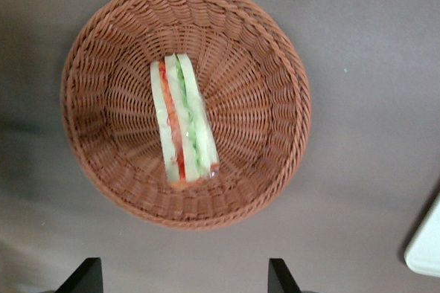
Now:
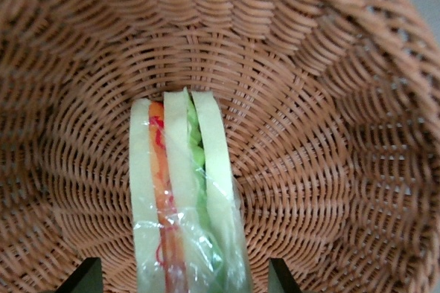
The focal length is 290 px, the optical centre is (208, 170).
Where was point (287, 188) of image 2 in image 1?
[232, 102]
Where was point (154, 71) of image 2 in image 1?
[159, 48]
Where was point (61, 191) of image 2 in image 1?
[117, 121]
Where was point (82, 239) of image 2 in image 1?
[129, 149]
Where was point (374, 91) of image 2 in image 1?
[259, 43]
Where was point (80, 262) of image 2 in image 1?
[129, 165]
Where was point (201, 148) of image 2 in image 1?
[183, 78]
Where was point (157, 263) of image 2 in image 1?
[167, 125]
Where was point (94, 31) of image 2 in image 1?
[130, 32]
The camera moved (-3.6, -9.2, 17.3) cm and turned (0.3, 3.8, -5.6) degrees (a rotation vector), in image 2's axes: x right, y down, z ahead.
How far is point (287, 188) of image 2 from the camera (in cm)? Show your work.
Match in image 1: (232, 102)
Lens distortion: small
With the camera's turn undone = (232, 102) rotated by (-0.3, -3.8, 5.6) degrees = (219, 106)
Shift in y = 106 - 188 = -82 px
Pixels from centre = 106 - 170 = -64 px
Depth = (focal length * move down - pixels from centre * move ahead) / shift = (290 * (-9.2) - (-64) * 17.3) / (-82) = (-2668 - (-1107.2)) / (-82) = -1560.8 / (-82) = 19.0 cm
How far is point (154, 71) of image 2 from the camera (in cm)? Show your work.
Match in image 1: (159, 48)
Lens distortion: small
With the camera's turn undone = (159, 48) rotated by (-0.3, -3.8, 5.6) degrees = (151, 43)
Shift in y = 43 - 71 = -28 px
Pixels from centre = 43 - 170 = -127 px
Depth = (focal length * move down - pixels from centre * move ahead) / shift = (290 * (-9.2) - (-127) * 17.3) / (-28) = (-2668 - (-2197.1)) / (-28) = -470.9 / (-28) = 16.8 cm
